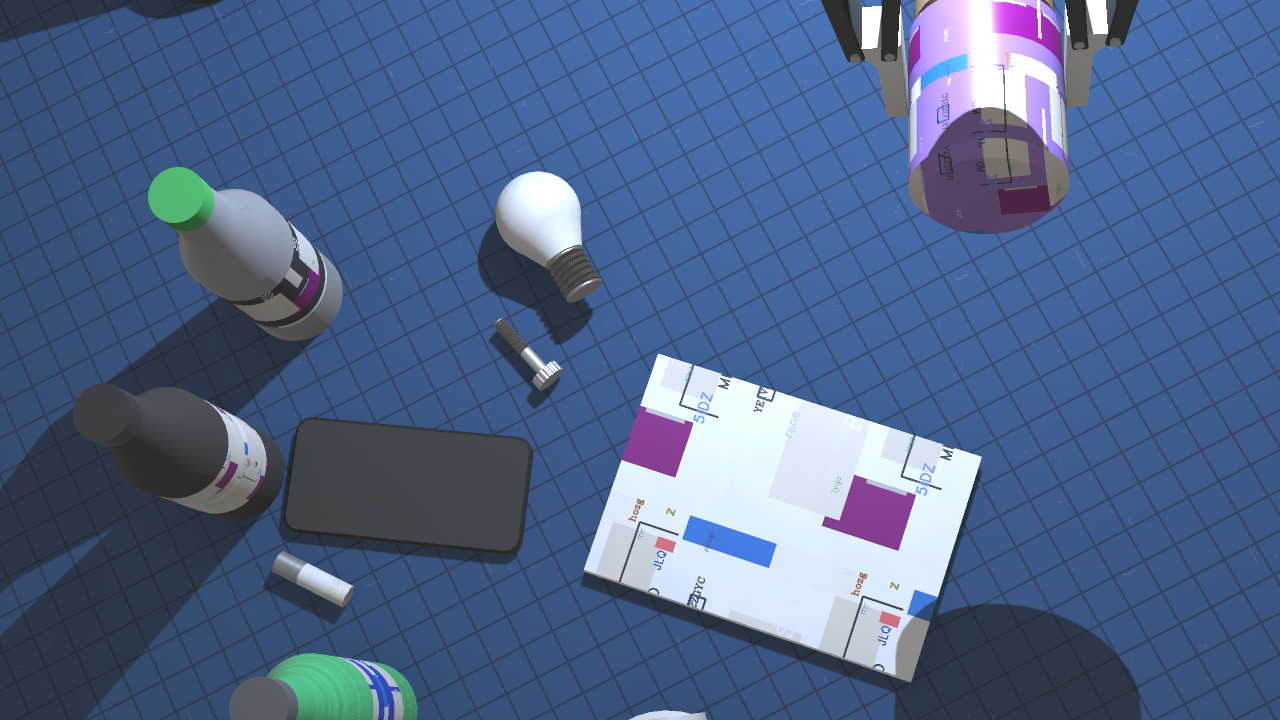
Camera distance of the bolt at (530, 357) (m)? Digits only.
1.176
Camera distance of the bulb at (547, 230) (m)? Digits only.
1.156
Camera distance of pixel (21, 443) (m)? Digits only.
1.211
Camera distance of the jar at (986, 113) (m)? Digits only.
0.827
